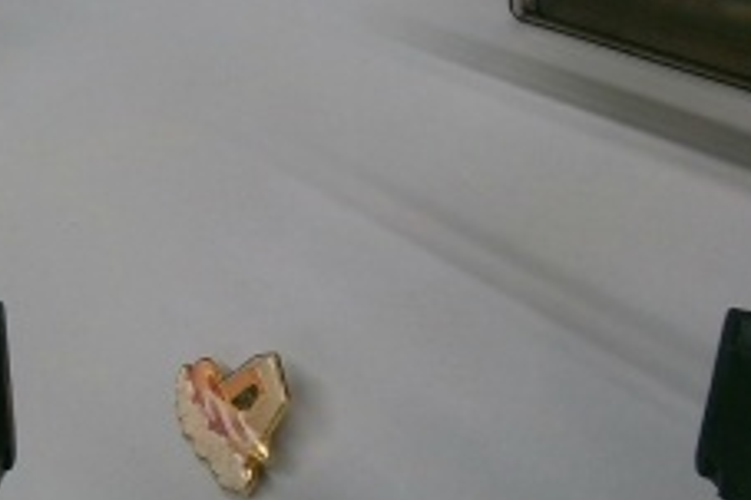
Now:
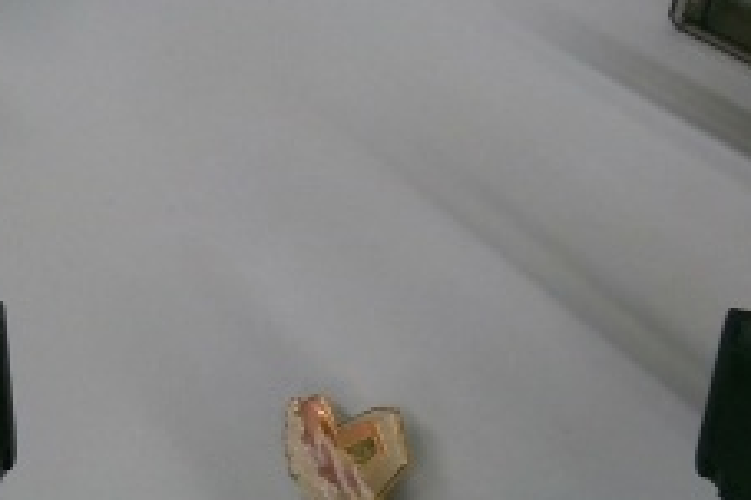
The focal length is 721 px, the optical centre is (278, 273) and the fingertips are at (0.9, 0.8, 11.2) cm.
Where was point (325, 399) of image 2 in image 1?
[212, 361]
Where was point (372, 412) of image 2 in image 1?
[253, 360]
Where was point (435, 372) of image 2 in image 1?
[319, 326]
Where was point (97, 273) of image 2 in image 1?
[4, 288]
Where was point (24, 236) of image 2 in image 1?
out of view
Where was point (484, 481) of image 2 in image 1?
[370, 417]
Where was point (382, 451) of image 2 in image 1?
[263, 393]
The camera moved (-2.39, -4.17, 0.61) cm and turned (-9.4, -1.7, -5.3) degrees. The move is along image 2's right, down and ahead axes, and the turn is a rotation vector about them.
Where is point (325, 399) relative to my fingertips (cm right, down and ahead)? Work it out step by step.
Match in image 1: (212, 361)
Lens distortion: small
With the camera's turn undone = (212, 361) rotated by (9.4, 1.7, 5.3) degrees = (232, 237)
Shift in y = 237 - 399 = -162 px
Pixels from centre = 237 - 273 = -36 px
Depth = (focal length * move down - pixels from centre * move ahead) / shift = (721 * (-4.17) - (-36) * 0.61) / (-162) = (-3006.57 - (-21.96)) / (-162) = -2984.61 / (-162) = 18.4 cm
Right of the camera = (x - centre x) * depth / focal length = (325 - 278) * 18.4 / 721 = 1.2 cm
Down from the camera = (y - centre y) * depth / focal length = (399 - 273) * 18.4 / 721 = 3.2 cm
From the fingertips = (right, down, depth) - fingertips = (1.2, 3.2, 18.4) - (0.9, 0.8, 11.2) = (0.3, 2.4, 7.2) cm
Is that point where the fingertips would close? no
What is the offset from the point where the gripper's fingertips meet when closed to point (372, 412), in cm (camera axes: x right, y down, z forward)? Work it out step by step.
Match in image 1: (253, 360)
Lens distortion: small
With the camera's turn undone = (253, 360) rotated by (9.4, 1.7, 5.3) degrees = (272, 240)
Shift in y = 240 - 412 = -172 px
Pixels from centre = 240 - 273 = -33 px
Depth = (focal length * move down - pixels from centre * move ahead) / shift = (721 * (-4.17) - (-33) * 0.61) / (-172) = (-3006.57 - (-20.13)) / (-172) = -2986.44 / (-172) = 17.4 cm
Right of the camera = (x - centre x) * depth / focal length = (372 - 278) * 17.4 / 721 = 2.3 cm
Down from the camera = (y - centre y) * depth / focal length = (412 - 273) * 17.4 / 721 = 3.4 cm
From the fingertips = (right, down, depth) - fingertips = (2.3, 3.4, 17.4) - (0.9, 0.8, 11.2) = (1.4, 2.6, 6.2) cm
Is that point where the fingertips would close? no
